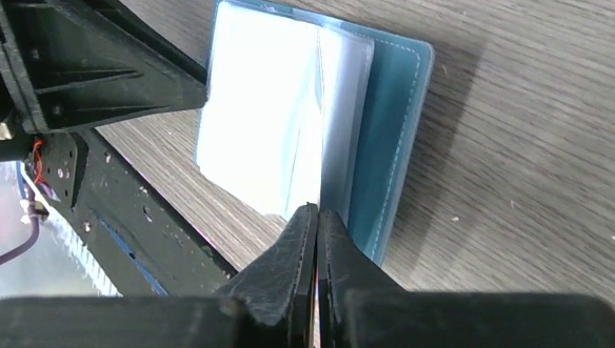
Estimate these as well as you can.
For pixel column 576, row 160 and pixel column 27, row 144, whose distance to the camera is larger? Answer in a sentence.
In this photo, of pixel column 576, row 160 and pixel column 27, row 144, the more distant one is pixel column 27, row 144.
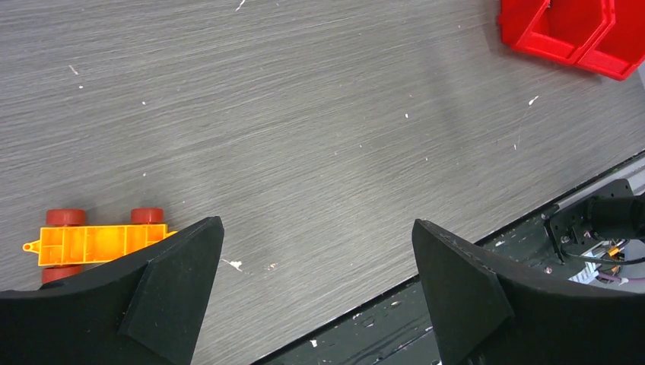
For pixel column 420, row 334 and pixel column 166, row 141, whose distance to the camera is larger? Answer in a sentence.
In this photo, of pixel column 420, row 334 and pixel column 166, row 141, the more distant one is pixel column 420, row 334.
